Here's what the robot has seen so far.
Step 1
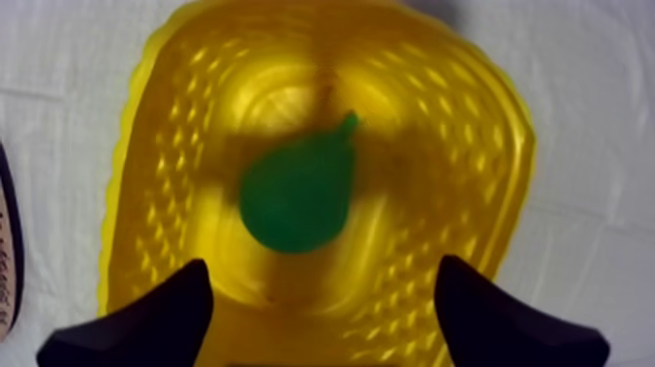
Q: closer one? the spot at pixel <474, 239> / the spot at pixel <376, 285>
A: the spot at pixel <474, 239>
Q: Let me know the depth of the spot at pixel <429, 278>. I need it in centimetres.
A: 21.5 cm
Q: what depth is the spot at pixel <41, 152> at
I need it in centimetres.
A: 21.7 cm
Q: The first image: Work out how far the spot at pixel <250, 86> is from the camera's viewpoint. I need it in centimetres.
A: 21.6 cm
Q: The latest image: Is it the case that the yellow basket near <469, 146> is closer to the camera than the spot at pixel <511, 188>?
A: nope
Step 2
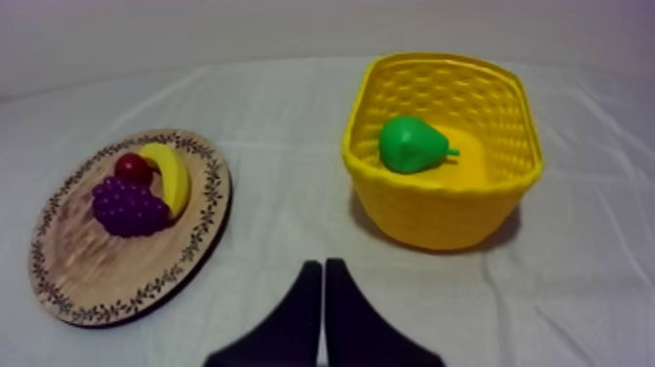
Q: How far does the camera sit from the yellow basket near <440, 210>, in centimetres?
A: 29.4 cm
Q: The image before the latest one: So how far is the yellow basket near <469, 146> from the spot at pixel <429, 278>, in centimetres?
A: 8.0 cm
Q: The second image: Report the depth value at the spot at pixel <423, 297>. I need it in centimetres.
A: 32.8 cm
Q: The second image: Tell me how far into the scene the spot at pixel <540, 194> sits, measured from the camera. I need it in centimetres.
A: 39.4 cm
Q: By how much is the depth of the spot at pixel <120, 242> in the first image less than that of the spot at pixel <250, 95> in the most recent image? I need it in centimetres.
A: 41.7 cm
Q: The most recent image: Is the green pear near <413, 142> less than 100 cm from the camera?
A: yep
